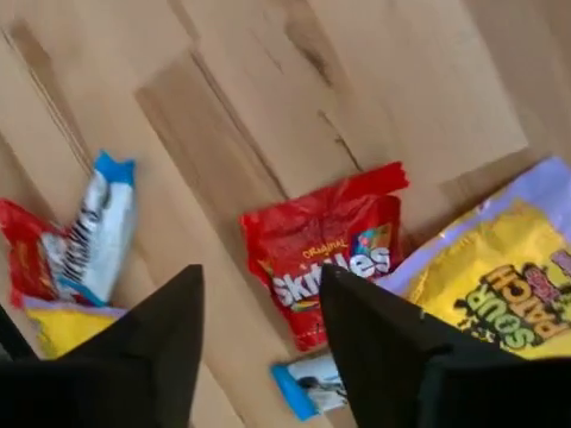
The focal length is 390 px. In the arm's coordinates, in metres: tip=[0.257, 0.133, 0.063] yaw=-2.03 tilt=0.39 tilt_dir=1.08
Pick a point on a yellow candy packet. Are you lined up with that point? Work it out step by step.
Yellow candy packet: pixel (504, 277)
Spot straight below the gripper: (316, 205)
Error right in the image: about 0.076 m
Error up in the image: about -0.020 m
Image right, in the arm's axes = (cos(yaw), sin(yaw)) = (cos(-2.03), sin(-2.03)) = (-0.443, -0.896)
Image up, in the arm's axes = (-sin(yaw), cos(yaw)) = (0.896, -0.443)
Move = error right * image right + error up * image up = 0.076 * (-0.443, -0.896) + (-0.020) * (0.896, -0.443) = (-0.052, -0.059) m
New position = tip + move = (0.257, 0.133) + (-0.052, -0.059) = (0.205, 0.074) m
Distance to move = sqrt((-0.052)^2 + (-0.059)^2) = 0.079 m
Lined up (within 0.02 m)? 0.079 >= 0.02, so no
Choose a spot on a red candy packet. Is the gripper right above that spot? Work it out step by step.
Red candy packet: pixel (333, 226)
Spot straight below the gripper: (316, 205)
Error right in the image: about 0.008 m
Error up in the image: about -0.008 m
Image right, in the arm's axes = (cos(yaw), sin(yaw)) = (cos(-2.03), sin(-2.03)) = (-0.443, -0.896)
Image up, in the arm's axes = (-sin(yaw), cos(yaw)) = (0.896, -0.443)
Move = error right * image right + error up * image up = 0.008 * (-0.443, -0.896) + (-0.008) * (0.896, -0.443) = (-0.011, -0.004) m
New position = tip + move = (0.257, 0.133) + (-0.011, -0.004) = (0.246, 0.129) m
Distance to move = sqrt((-0.011)^2 + (-0.004)^2) = 0.012 m
Lined up (within 0.02 m)? 0.012 < 0.02, so yes
